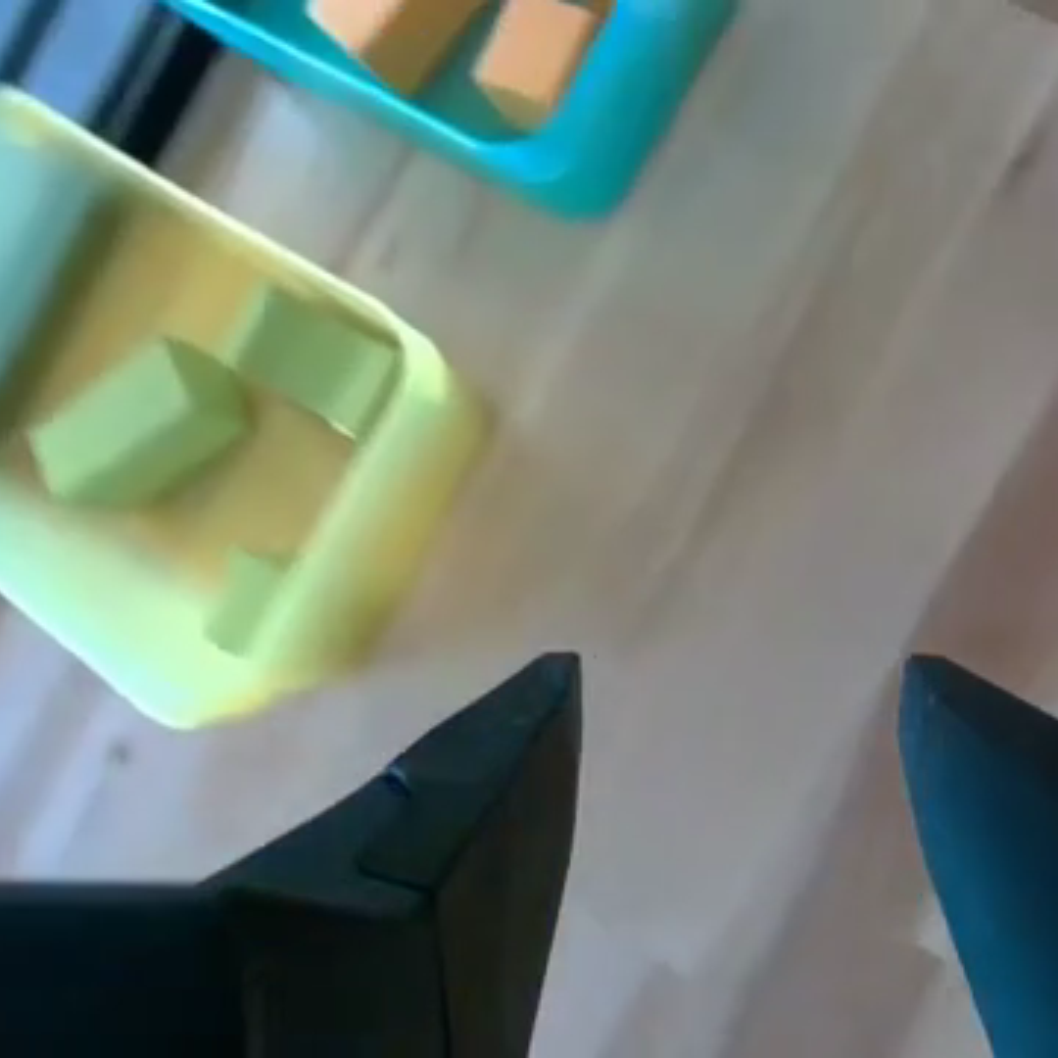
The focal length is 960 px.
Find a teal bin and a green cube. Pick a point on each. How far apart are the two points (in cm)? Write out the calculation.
Teal bin: pixel (568, 163), depth: about 25.9 cm
Green cube: pixel (151, 424), depth: about 30.2 cm
Gap across the image: about 15.3 cm
Depth gap = 30.2 - 25.9 = 4.3 cm
Total distance = sqrt(gap across the image^2 + depth gap^2) = sqrt(15.3^2 + 4.3^2) = 15.9 cm
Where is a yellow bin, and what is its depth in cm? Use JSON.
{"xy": [54, 263], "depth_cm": 33.5}
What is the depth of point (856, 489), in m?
0.270
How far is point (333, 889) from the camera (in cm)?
5.7
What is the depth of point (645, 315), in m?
0.295
